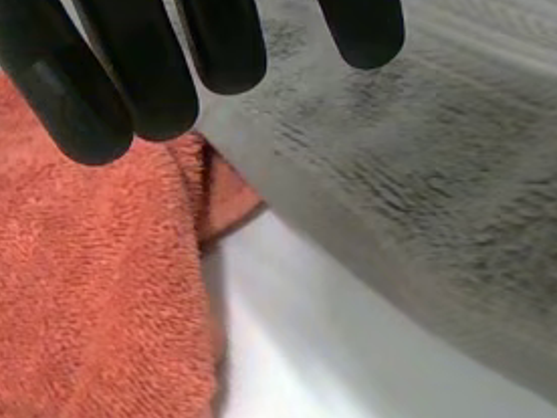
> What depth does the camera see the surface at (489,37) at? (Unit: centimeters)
21.0 cm.
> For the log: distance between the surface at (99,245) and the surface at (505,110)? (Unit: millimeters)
125 mm.
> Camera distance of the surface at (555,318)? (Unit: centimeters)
15.6 cm.
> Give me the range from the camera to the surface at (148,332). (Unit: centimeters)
22.1 cm.
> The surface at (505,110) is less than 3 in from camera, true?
No.
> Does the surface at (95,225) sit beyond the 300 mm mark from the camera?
No.
